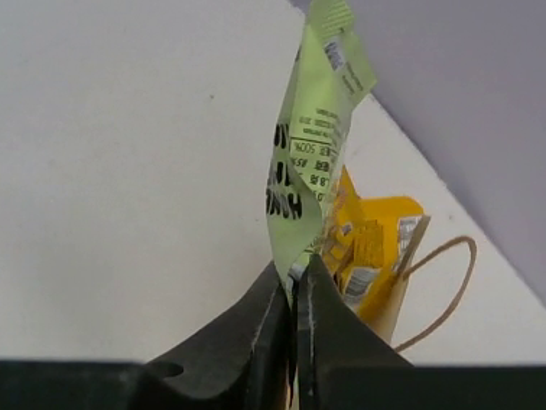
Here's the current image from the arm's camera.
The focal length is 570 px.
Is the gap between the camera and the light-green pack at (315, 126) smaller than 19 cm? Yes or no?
Yes.

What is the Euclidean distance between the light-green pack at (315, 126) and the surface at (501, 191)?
It's about 54.9 cm.

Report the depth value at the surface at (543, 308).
Roughly 62.1 cm.

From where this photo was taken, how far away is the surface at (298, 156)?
About 11.1 cm.

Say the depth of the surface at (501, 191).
Maybe 60.6 cm.

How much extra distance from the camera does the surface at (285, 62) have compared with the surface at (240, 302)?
About 57.9 cm further away.

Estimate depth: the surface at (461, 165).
63.8 cm from the camera.

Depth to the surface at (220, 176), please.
Estimated at 60.7 cm.

